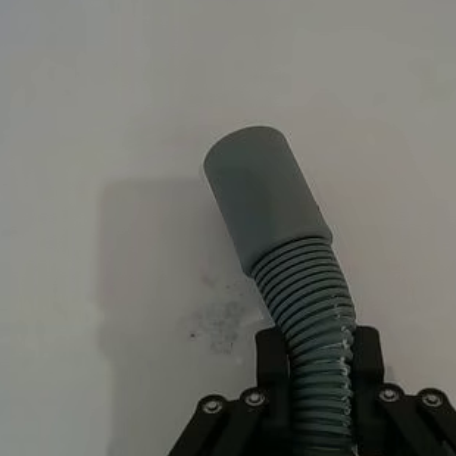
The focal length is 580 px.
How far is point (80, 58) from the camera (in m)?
0.210
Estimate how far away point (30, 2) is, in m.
0.222
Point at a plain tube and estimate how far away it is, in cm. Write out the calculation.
Location: (280, 228)
Endpoints: (267, 304), (344, 279)
Size in pixels = √((344 − 267)² + (304 − 279)²) = 81 px
Physical size ≈ 2.4 cm
Depth = focal length × physical size / size in pixels = 580 × 2.4 / 81 = 17.2 cm
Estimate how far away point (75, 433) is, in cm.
16.6
